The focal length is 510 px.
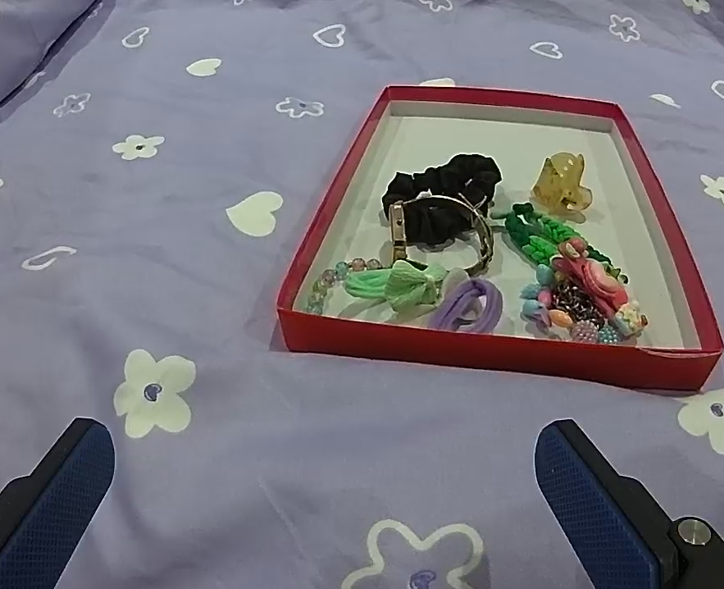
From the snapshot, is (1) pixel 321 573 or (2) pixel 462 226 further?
(2) pixel 462 226

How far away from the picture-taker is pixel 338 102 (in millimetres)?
429

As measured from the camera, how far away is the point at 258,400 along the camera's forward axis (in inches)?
8.15

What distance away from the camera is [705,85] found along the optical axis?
47.1 centimetres

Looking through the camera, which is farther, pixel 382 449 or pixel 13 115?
pixel 13 115

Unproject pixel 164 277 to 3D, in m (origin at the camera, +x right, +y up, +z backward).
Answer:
(-0.108, 0.009, -0.262)

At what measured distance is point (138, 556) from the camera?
0.157 m

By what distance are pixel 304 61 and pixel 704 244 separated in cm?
40.6

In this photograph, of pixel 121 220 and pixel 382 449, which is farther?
pixel 121 220

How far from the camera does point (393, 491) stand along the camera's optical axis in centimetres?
15.8

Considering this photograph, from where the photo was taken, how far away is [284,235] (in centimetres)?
29.9

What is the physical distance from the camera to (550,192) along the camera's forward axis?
0.308 metres

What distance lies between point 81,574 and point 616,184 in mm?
399

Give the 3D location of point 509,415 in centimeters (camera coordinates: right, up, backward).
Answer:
(5.7, -4.7, -18.6)

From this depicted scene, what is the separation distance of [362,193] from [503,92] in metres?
0.177

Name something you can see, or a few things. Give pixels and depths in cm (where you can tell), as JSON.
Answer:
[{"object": "mint green bow hair tie", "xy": [396, 285]}, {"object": "black fabric scrunchie", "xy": [443, 183], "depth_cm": 32.0}, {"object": "green braided band", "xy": [544, 236]}, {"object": "white floor", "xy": [439, 133], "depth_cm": 40.3}]

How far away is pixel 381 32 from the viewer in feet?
1.642

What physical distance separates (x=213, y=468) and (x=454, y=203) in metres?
0.200
